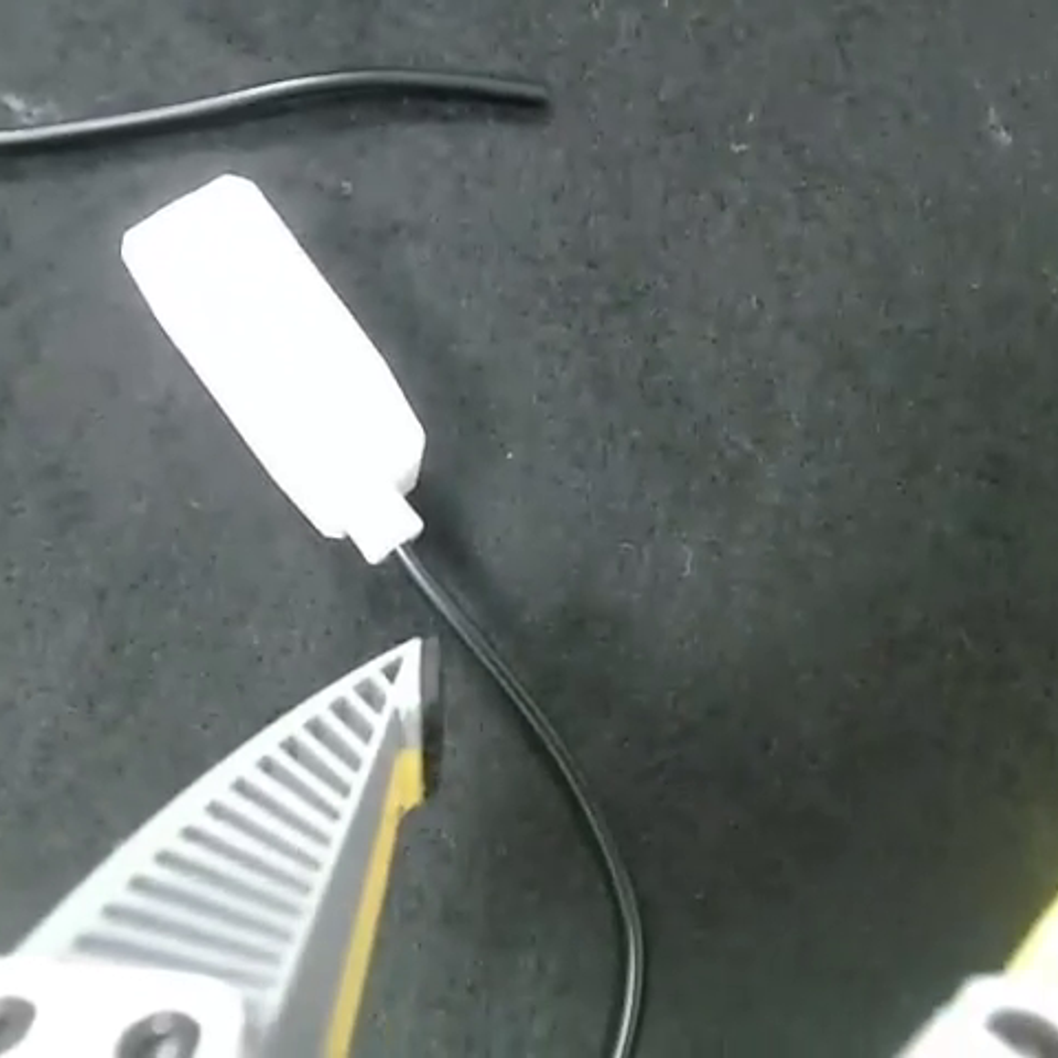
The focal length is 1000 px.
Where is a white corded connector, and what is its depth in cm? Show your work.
Position in the image: (252, 314)
Endpoints: (173, 204), (413, 539)
Apparent span = √((413 − 173)² + (539 − 204)²) = 412 px
True span ≈ 5.8 cm
Distance = focal length × true span ÷ apparent span = 1000 × 5.8 ÷ 412 = 14.1 cm
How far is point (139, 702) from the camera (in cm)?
15.7
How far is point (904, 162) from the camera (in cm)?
17.8
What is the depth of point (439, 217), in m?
0.171
